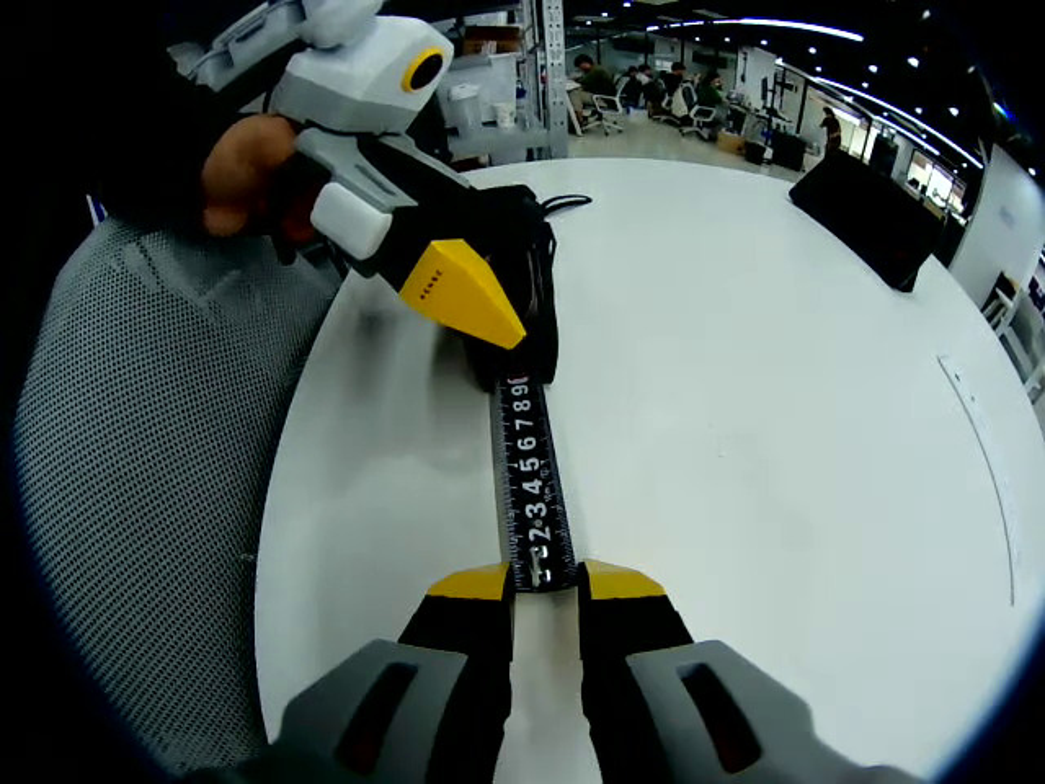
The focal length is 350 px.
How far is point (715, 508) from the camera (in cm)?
13.4
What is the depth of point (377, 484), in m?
0.153
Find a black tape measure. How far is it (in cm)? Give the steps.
Location: (531, 510)
Edge pixels: (498, 488), (559, 477)
Apparent size = sqrt((559 - 498)**2 + (488 - 477)**2) = 62 px
Real size ~ 2.4 cm
Depth = focal length * real size / apparent size = 350 * 2.4 / 62 = 13.5 cm
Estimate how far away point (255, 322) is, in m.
0.183
